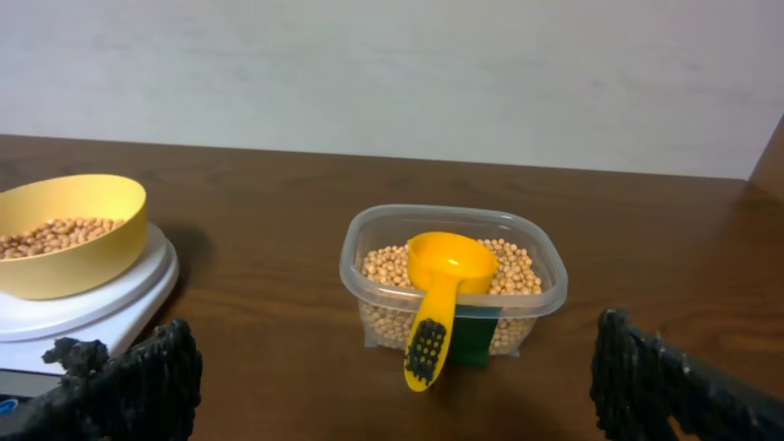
Operator: In 3D, how far are the fingertips from the bowl seen at <70, 230>?
Robot: 34.7 centimetres
Operator: The tub seen at <518, 268>: how far in front of the fingers, along the direction the hand points?
Robot: 19.4 centimetres
Operator: From the fingertips, how far forward (along the gripper axis) is the scale seen at <85, 298>?
Robot: 15.6 centimetres
Operator: left or right to line up w/ the scale seen at <85, 298>?
Robot: left
Operator: Lateral offset direction of the tub seen at <518, 268> relative to the TCP: left or right?
Robot: right
